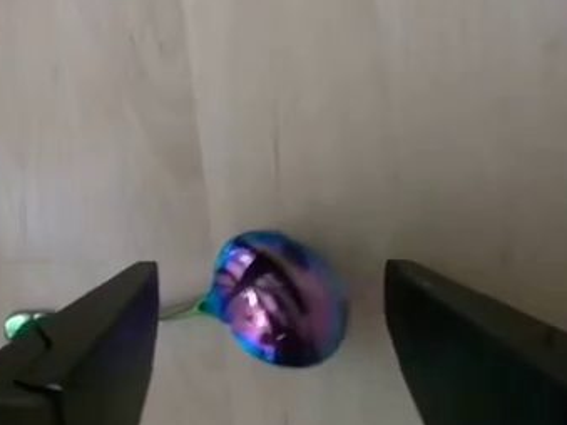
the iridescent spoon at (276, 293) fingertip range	3mm
